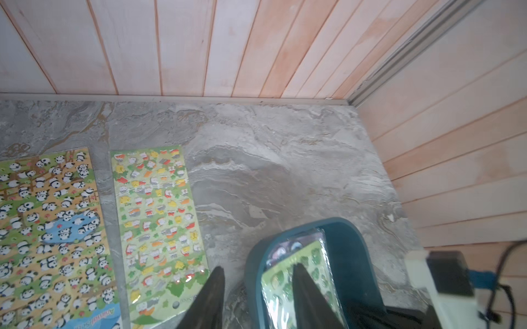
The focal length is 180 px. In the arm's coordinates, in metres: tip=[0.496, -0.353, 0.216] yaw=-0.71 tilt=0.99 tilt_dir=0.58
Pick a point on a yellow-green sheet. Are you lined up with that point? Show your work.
Yellow-green sheet: at (157, 221)
Going straight down, the gripper lands at: (205, 269)
Gap right in the image ≈ -0.072 m
Gap up in the image ≈ 0.056 m
Image right, in the arm's axes = (cos(yaw), sin(yaw)) = (cos(-0.71), sin(-0.71)) = (0.758, -0.652)
Image up, in the arm's axes = (-sin(yaw), cos(yaw)) = (0.652, 0.758)
Move = gap right × image right + gap up × image up = -0.072 × (0.758, -0.652) + 0.056 × (0.652, 0.758) = (-0.018, 0.089) m
Goal = tip + move = (0.496, -0.353) + (-0.018, 0.089) = (0.478, -0.264) m
Distance to move = √((-0.018)² + 0.089²) = 0.091 m
Lined up (within 0.02 m)? 0.091 ≥ 0.02, so no
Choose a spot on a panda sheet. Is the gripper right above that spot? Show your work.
Panda sheet: at (48, 233)
Going straight down, the gripper lands at: (205, 269)
Gap right in the image ≈ -0.178 m
Gap up in the image ≈ 0.035 m
Image right, in the arm's axes = (cos(yaw), sin(yaw)) = (cos(-0.71), sin(-0.71)) = (0.758, -0.652)
Image up, in the arm's axes = (-sin(yaw), cos(yaw)) = (0.652, 0.758)
Move = gap right × image right + gap up × image up = -0.178 × (0.758, -0.652) + 0.035 × (0.652, 0.758) = (-0.112, 0.143) m
Goal = tip + move = (0.496, -0.353) + (-0.112, 0.143) = (0.384, -0.210) m
Distance to move = √((-0.112)² + 0.143²) = 0.182 m
Lined up (within 0.02 m)? 0.182 ≥ 0.02, so no
